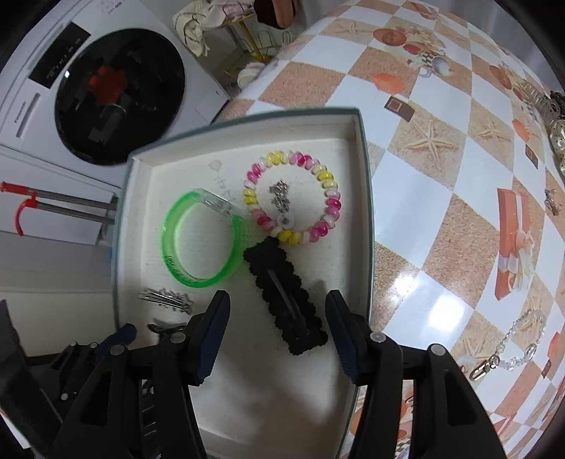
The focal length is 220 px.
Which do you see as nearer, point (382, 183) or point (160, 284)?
point (382, 183)

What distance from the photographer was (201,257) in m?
0.166

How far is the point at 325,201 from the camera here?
0.469 feet

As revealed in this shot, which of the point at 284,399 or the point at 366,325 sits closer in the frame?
the point at 366,325

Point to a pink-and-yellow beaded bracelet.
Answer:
[293, 201]

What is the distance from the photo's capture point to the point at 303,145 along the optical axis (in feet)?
0.495

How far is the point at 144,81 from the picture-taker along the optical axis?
467 mm

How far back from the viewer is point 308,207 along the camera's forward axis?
146mm

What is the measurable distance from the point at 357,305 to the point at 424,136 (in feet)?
0.470

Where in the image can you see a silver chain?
(512, 346)

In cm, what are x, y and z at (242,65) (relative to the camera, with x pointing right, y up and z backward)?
(-18.8, 96.6, -89.3)

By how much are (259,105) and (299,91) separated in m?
0.039

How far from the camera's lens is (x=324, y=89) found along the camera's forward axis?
0.157 metres

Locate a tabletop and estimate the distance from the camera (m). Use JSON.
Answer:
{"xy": [441, 198], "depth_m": 0.124}

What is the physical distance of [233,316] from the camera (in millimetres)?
154

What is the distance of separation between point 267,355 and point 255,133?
165 mm

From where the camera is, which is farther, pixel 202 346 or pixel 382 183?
pixel 382 183

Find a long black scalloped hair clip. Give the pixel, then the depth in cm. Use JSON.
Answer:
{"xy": [284, 295], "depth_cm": 14.1}

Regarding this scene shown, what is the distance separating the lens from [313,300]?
139mm

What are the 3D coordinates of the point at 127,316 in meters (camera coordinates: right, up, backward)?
(-0.147, -0.074, -0.168)

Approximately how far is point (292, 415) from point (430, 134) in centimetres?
25.3
